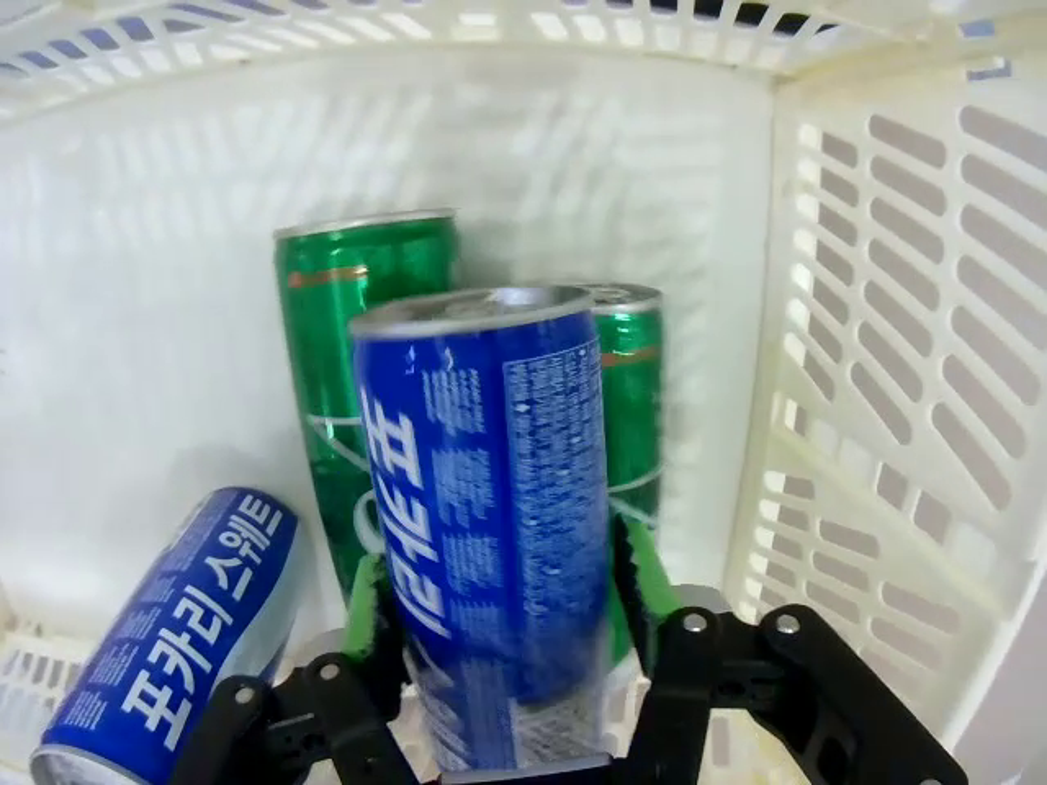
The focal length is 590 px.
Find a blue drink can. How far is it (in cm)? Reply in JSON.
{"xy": [485, 524], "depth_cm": 10.5}
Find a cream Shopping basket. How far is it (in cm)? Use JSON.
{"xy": [884, 376], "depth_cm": 13.9}
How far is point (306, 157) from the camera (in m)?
0.164
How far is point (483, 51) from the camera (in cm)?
15.7
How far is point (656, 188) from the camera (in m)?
0.179
